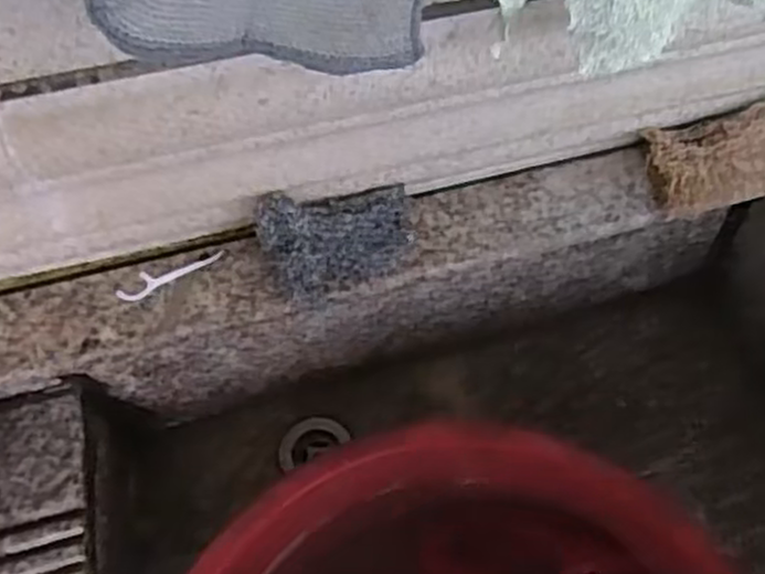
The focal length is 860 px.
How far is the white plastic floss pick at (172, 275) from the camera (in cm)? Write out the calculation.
Opposite edges: (124, 301), (224, 249)
Real size ≈ 7.1 cm
Apparent size = √((224 - 124)² + (301 - 249)²) = 113 px
Depth = focal length × real size / apparent size = 860 × 7.1 / 113 = 54.0 cm
